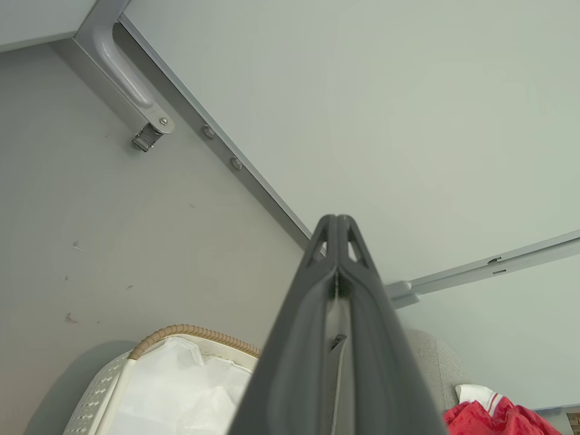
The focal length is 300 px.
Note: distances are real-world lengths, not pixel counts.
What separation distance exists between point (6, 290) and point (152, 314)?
181mm

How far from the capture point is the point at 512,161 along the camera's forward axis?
59.8 cm

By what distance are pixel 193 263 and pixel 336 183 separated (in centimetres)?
38.4

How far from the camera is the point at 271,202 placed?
0.869 meters

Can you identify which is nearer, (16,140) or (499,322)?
(16,140)

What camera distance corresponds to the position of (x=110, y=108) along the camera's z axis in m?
0.581

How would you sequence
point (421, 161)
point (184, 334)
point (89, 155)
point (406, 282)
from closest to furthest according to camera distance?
point (184, 334) → point (89, 155) → point (421, 161) → point (406, 282)

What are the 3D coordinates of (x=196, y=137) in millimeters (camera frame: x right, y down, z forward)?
(-215, -187, 732)

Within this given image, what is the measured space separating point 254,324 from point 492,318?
78.7cm

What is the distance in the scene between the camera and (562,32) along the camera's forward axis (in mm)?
444

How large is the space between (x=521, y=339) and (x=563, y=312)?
176 mm

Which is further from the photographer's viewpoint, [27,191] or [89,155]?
[89,155]

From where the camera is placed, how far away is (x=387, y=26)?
53.1 cm

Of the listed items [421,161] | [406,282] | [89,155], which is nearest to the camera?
[89,155]

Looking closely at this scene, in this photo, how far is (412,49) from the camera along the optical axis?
0.540m

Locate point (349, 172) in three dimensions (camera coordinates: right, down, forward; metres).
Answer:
(0.146, -0.110, 0.721)

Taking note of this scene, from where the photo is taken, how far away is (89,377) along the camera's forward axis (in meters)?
0.395

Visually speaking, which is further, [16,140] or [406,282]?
[406,282]

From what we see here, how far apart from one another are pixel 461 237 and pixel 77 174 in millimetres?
834

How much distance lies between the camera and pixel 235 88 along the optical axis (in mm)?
679

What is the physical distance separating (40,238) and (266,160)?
47.2 cm

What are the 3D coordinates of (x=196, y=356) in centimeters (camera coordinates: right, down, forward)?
(-12.9, 19.2, 41.8)

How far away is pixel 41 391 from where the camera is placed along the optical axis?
35.6cm
